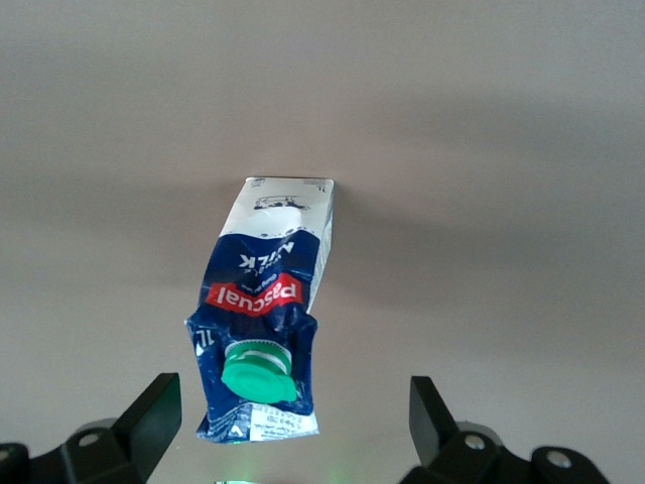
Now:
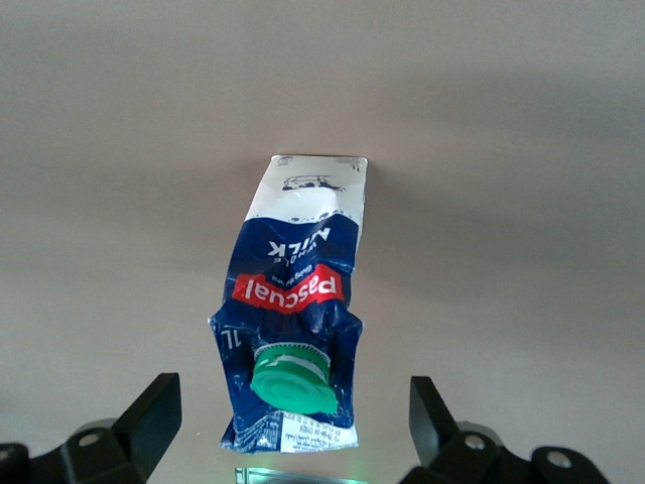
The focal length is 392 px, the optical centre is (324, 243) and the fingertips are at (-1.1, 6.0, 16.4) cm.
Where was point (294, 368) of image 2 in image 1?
[259, 361]
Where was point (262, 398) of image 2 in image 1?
[232, 390]
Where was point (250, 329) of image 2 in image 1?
[221, 329]
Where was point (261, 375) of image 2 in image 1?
[230, 368]
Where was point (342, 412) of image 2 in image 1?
[302, 401]
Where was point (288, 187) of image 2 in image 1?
[259, 206]
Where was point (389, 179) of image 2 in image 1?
[356, 199]
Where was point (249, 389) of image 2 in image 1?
[221, 383]
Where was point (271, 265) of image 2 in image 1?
[242, 275]
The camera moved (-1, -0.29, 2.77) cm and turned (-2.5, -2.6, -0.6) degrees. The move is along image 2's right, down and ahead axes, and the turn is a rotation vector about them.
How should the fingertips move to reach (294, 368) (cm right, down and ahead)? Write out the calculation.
Match in image 1: (259, 361)
Lens distortion: small
With the camera's turn undone = (259, 361) rotated by (2.5, 2.6, 0.6) degrees = (277, 341)
Shift in y = 341 - 368 = -27 px
Pixels from centre = 341 - 243 = 98 px
Depth = (focal length · move down - pixels from centre · move ahead) / shift = (392 · (-0.29) - 98 · 2.77) / (-27) = (-113.68 - 271.46) / (-27) = -385.14 / (-27) = 14.3 cm
Right of the camera = (x - centre x) · depth / focal length = (294 - 324) · 14.3 / 392 = -1.1 cm
Down from the camera = (y - centre y) · depth / focal length = (368 - 243) · 14.3 / 392 = 4.6 cm
From the fingertips = (right, down, depth) - fingertips = (-1.1, 4.6, 14.3) - (-1.1, 6.0, 16.4) = (0.0, -1.4, -2.1) cm
Between the fingers? maybe
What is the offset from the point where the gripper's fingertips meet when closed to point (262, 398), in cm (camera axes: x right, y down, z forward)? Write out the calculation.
Match in image 1: (232, 390)
Lens distortion: small
With the camera's turn undone = (232, 390) rotated by (2.5, 2.6, 0.6) degrees = (250, 369)
Shift in y = 369 - 398 = -29 px
Pixels from centre = 369 - 243 = 126 px
Depth = (focal length · move down - pixels from centre · move ahead) / shift = (392 · (-0.29) - 126 · 2.77) / (-29) = (-113.68 - 349.02) / (-29) = -462.7 / (-29) = 16.0 cm
Right of the camera = (x - centre x) · depth / focal length = (262 - 324) · 16.0 / 392 = -2.5 cm
Down from the camera = (y - centre y) · depth / focal length = (398 - 243) · 16.0 / 392 = 6.3 cm
From the fingertips = (right, down, depth) - fingertips = (-2.5, 6.3, 16.0) - (-1.1, 6.0, 16.4) = (-1.4, 0.3, -0.4) cm
Between the fingers? yes
